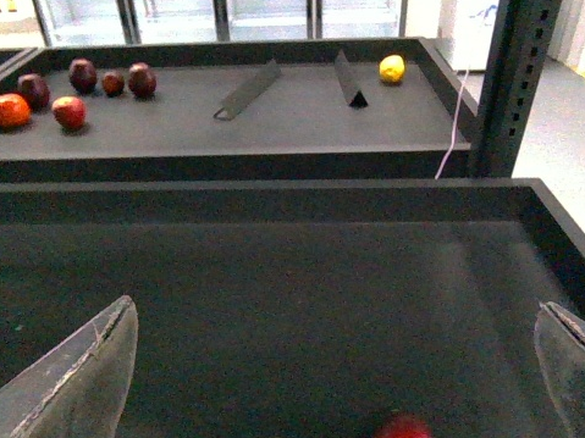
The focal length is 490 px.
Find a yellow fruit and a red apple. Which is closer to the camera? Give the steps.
Yellow fruit: pixel (391, 66), depth ≈ 130.3 cm
Red apple: pixel (69, 109), depth ≈ 109.1 cm
Comparison: 109.1 < 130.3
Closer: red apple
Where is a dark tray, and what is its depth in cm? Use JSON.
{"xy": [313, 308], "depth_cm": 64.2}
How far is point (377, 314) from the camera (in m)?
0.630
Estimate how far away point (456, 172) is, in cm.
86.7
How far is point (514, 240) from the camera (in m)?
0.744
